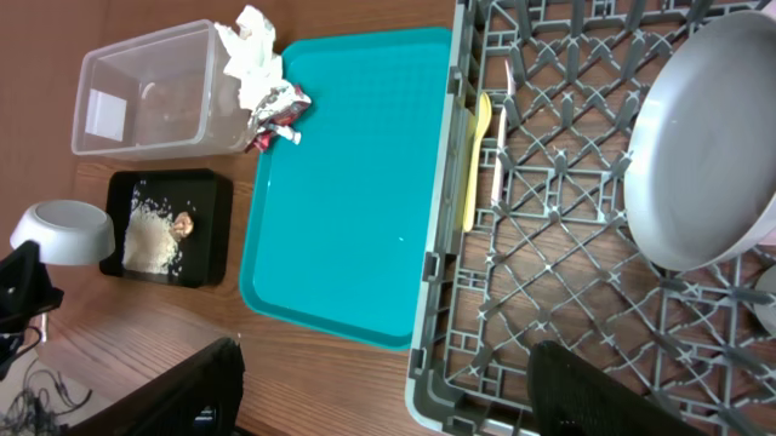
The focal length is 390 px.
the grey plate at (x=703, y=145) sideways correction (inches; positive means left):
-9.8
TCP lateral offset to the white fork (inches; count left as positive):
-5.0
gripper advance to level with the white fork (inches):
14.2
the grey plate along-axis offset from the gripper tips (inches):
9.0
